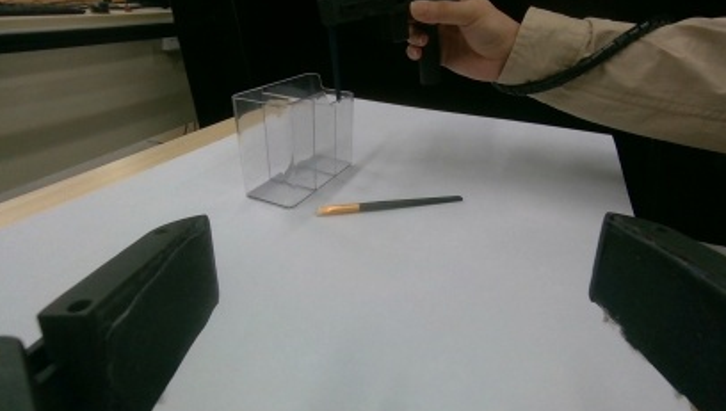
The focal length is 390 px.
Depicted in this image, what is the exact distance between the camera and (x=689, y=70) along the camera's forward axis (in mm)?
345

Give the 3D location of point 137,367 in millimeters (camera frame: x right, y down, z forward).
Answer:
(-38, 27, 64)

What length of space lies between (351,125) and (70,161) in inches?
57.71

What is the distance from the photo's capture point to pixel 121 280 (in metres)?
0.06

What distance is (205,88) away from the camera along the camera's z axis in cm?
140.8

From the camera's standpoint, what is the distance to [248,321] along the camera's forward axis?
0.808 ft

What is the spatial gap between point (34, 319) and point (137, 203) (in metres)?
0.15

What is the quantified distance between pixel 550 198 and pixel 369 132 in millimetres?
267

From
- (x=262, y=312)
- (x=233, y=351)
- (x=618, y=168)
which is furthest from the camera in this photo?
(x=618, y=168)

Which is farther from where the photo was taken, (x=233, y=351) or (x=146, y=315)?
(x=233, y=351)

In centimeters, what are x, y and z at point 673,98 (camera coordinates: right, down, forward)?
(29.2, -10.0, 35.8)

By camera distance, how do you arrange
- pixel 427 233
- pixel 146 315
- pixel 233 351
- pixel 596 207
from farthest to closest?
1. pixel 596 207
2. pixel 427 233
3. pixel 233 351
4. pixel 146 315

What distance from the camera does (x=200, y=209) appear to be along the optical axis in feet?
1.19

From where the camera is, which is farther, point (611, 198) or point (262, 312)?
point (611, 198)

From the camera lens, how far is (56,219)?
340 mm

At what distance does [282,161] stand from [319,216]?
61 mm

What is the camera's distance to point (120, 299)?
0.06 metres

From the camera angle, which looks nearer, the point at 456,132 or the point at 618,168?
the point at 618,168

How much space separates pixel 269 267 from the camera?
0.29 meters

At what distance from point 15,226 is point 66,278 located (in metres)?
0.11

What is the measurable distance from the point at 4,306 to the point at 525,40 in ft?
1.55

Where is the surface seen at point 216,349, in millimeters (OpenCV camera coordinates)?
(-86, 85, 226)

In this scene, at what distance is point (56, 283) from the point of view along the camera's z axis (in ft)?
0.89
